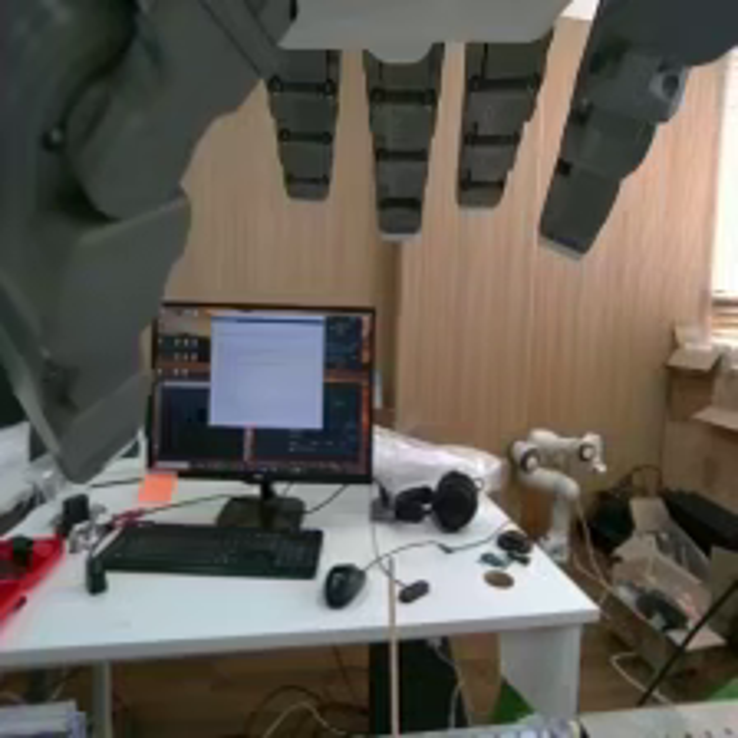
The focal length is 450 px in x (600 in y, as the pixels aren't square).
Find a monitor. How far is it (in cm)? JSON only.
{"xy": [261, 397], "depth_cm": 107.6}
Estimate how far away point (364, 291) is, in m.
2.786
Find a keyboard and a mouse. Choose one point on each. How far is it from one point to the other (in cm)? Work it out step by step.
Keyboard: pixel (149, 548), depth ~ 90.9 cm
Mouse: pixel (344, 581), depth ~ 79.8 cm
Gap in the image plane ~ 40.1 cm
Depth gap = 90.9 - 79.8 = 11.1 cm
Distance = sqrt(gap in the image plane**2 + depth gap**2) = sqrt(40.1**2 + 11.1**2) = 41.6 cm
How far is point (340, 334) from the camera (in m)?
1.086
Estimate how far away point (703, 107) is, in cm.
296.8
